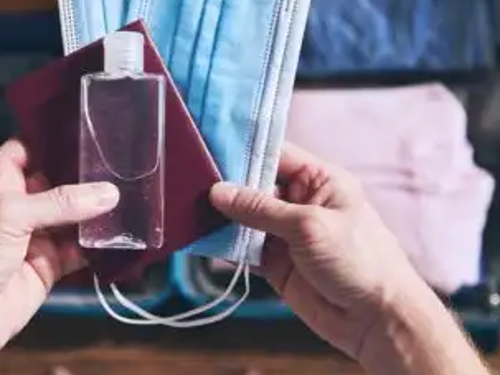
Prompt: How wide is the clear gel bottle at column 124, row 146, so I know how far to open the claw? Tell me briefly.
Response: Somewhere near 2.0 inches.

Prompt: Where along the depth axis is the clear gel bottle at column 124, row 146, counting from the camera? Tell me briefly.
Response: It's roughly 35.6 inches from the lens.

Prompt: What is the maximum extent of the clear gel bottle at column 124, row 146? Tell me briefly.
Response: Around 5.3 inches long.

